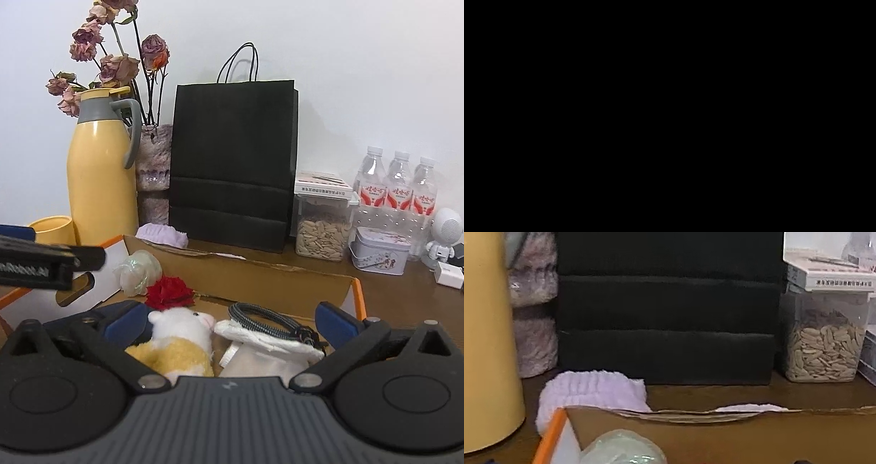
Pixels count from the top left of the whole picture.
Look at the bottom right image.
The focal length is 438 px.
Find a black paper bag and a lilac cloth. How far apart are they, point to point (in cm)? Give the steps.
Black paper bag: pixel (672, 242), depth ≈ 46.7 cm
Lilac cloth: pixel (593, 392), depth ≈ 37.9 cm
Offset in the image plane ≈ 17.4 cm
Depth offset = 46.7 - 37.9 = 8.8 cm
Distance = sqrt(offset in the image plane^2 + depth offset^2) = sqrt(17.4^2 + 8.8^2) = 19.5 cm
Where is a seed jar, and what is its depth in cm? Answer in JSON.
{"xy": [825, 339], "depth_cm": 49.4}
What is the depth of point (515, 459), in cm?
36.9
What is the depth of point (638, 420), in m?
0.32
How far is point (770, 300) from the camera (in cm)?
48.0
